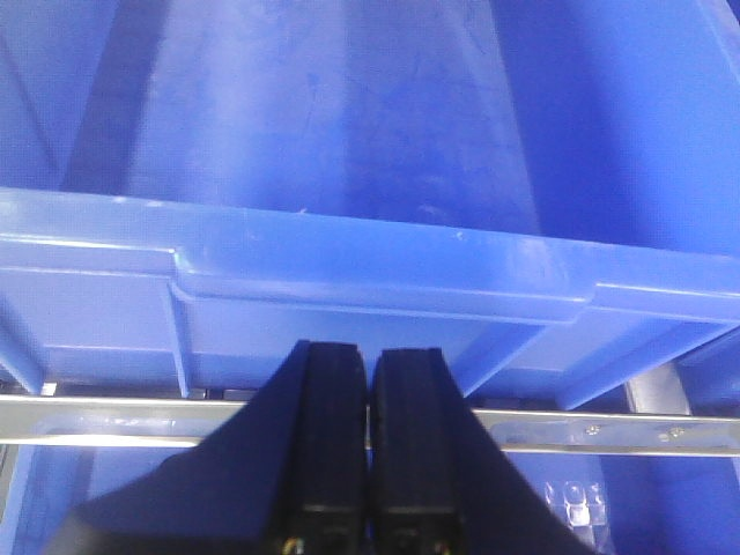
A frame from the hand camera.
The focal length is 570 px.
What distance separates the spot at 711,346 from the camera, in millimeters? 331mm
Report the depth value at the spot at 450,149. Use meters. 0.428m
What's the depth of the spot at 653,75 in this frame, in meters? 0.307m
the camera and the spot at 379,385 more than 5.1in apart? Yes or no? No
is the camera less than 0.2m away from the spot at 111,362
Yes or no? No
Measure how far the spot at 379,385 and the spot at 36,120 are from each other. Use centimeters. 28.7cm
